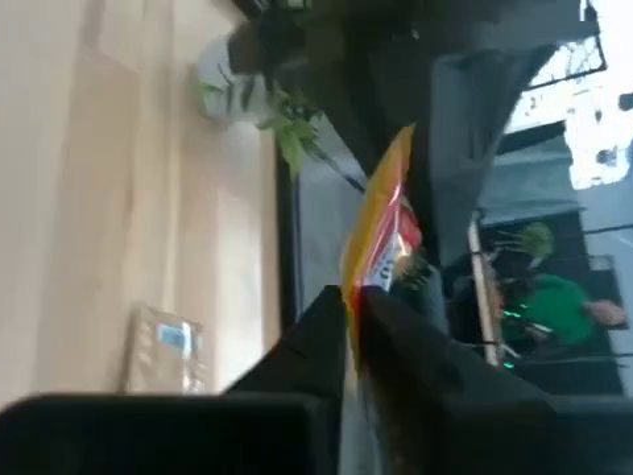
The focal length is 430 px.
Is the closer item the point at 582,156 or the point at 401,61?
the point at 401,61

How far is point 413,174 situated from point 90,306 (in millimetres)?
198

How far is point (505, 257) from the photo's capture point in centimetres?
345.0

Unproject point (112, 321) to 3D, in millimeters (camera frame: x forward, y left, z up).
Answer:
(250, 121, -50)

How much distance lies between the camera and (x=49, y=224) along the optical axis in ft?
0.732

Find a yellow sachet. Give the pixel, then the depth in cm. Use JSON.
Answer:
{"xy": [383, 218], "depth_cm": 11.3}

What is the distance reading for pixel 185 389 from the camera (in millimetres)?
284

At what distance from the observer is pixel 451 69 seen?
123mm

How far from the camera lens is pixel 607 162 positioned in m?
3.402

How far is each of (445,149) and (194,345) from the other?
0.236 m

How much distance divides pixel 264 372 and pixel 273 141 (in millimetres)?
435

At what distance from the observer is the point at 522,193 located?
349.6 cm

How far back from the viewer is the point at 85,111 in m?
0.255

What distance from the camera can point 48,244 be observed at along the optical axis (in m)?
0.221

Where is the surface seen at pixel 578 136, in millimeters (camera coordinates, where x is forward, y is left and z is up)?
(3462, -2089, 806)

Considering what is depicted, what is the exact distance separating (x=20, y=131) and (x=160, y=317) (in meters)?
0.134

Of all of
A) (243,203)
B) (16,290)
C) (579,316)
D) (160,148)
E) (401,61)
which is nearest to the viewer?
(401,61)

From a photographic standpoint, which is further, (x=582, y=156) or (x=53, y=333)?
(x=582, y=156)
